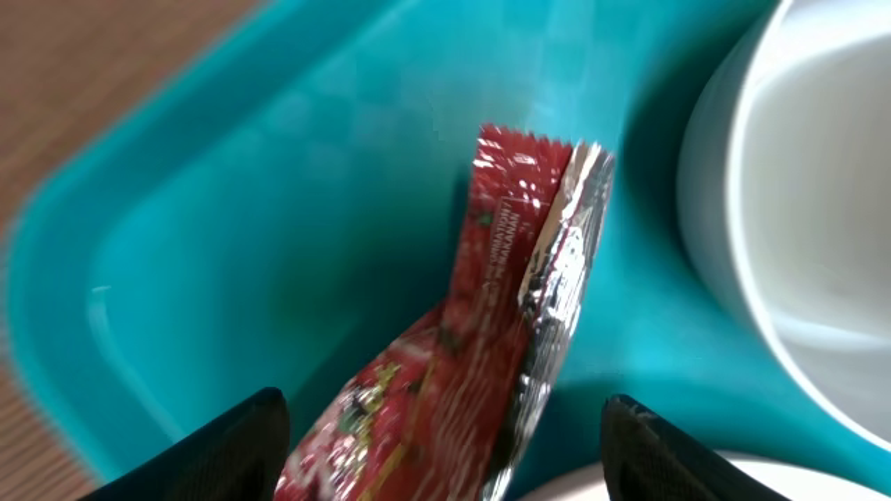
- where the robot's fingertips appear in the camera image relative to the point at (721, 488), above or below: above
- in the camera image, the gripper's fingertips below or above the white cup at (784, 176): below
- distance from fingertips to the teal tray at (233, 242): 84 millimeters
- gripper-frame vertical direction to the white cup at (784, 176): up
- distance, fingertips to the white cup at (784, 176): 116 millimeters
